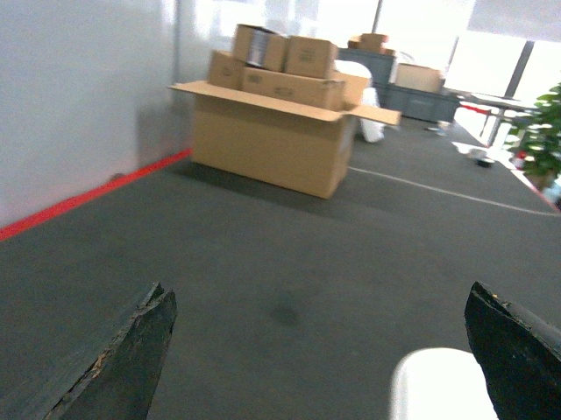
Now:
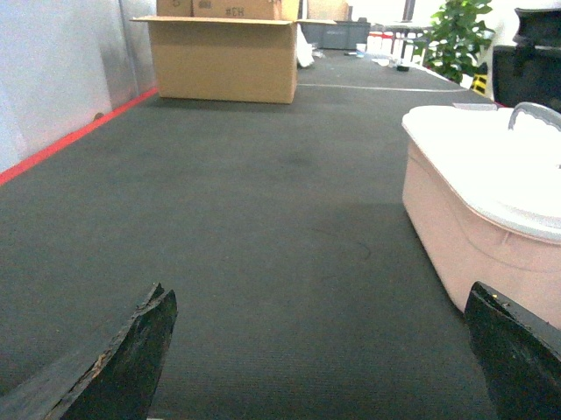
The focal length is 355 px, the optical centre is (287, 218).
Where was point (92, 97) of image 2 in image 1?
[113, 157]
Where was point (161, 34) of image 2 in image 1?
[205, 103]
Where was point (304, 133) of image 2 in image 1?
[318, 256]
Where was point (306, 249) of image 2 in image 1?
out of view
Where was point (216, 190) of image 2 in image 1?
hidden
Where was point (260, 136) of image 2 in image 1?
[263, 251]
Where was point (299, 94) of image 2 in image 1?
[345, 184]
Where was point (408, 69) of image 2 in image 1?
[490, 165]
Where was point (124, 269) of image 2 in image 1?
out of view
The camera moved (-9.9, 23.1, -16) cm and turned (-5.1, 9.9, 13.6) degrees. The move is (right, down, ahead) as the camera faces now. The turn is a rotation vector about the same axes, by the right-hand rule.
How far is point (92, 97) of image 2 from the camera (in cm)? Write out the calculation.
In image 1: (113, 157)
Lens distortion: small
With the camera's turn undone = (113, 157) rotated by (5.1, -9.9, -13.6) degrees = (11, 172)
Shift in x = 11 - 92 = -81 px
Pixels from centre = 11 - 287 = -276 px
Depth = (focal length * move right - pixels from centre * move ahead) / shift = (355 * (-9.9) - (-276) * (-16)) / (-81) = (-3514.5 - 4416) / (-81) = -7930.5 / (-81) = 97.9 cm
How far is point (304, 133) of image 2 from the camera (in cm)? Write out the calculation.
In image 1: (318, 256)
Lens distortion: small
With the camera's turn undone = (318, 256) rotated by (5.1, -9.9, -13.6) degrees = (261, 223)
Shift in y = 223 - 133 = 90 px
Pixels from centre = 223 - 218 = 5 px
Depth = (focal length * move down - pixels from centre * move ahead) / shift = (355 * 23.1 - 5 * (-16)) / 90 = (8200.5 - (-80)) / 90 = 8280.5 / 90 = 92.0 cm
